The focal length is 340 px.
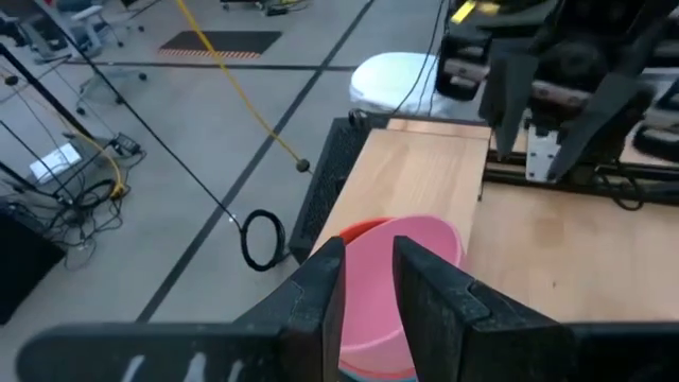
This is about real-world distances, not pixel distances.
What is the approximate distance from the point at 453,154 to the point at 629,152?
1.208 ft

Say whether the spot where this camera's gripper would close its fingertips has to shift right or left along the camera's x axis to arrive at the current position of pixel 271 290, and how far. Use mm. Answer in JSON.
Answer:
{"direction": "left", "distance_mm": 337}

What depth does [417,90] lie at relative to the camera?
1.130 metres

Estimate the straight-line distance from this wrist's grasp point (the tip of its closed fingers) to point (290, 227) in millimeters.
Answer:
1692

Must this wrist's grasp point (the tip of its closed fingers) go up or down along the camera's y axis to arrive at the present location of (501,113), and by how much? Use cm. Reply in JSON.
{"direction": "up", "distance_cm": 7.4}

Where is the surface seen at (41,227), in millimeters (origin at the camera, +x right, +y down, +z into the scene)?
(-1738, 192, 1963)

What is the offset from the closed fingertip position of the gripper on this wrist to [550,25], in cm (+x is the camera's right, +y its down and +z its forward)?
(13.3, -13.5, 12.5)

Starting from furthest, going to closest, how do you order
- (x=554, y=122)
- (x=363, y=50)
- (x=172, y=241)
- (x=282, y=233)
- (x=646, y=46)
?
(x=363, y=50)
(x=172, y=241)
(x=282, y=233)
(x=554, y=122)
(x=646, y=46)

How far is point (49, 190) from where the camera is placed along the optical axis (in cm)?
225.3

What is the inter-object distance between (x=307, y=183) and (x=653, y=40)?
5.860 feet

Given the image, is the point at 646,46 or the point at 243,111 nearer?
the point at 646,46

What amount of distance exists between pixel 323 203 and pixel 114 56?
3906 millimetres

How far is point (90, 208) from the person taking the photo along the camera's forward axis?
217.1cm

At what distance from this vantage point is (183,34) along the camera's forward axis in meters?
3.771

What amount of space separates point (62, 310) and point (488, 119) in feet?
7.282

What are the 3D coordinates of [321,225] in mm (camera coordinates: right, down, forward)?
(-63, 94, 1046)

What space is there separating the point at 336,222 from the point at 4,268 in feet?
6.968

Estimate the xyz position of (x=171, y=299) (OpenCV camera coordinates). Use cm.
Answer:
(-82.4, 50.6, 164.2)

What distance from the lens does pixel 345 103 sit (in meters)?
2.369

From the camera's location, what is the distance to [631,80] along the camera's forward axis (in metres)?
0.211

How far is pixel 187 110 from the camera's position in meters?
2.739

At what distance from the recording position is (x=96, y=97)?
10.467 feet

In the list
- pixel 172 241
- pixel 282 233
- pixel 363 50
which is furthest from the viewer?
pixel 363 50

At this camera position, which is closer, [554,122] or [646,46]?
[646,46]

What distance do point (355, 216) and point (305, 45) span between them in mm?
2927

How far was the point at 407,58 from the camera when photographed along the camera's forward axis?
50.89 inches

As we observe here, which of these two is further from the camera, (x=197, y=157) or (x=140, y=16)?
(x=140, y=16)
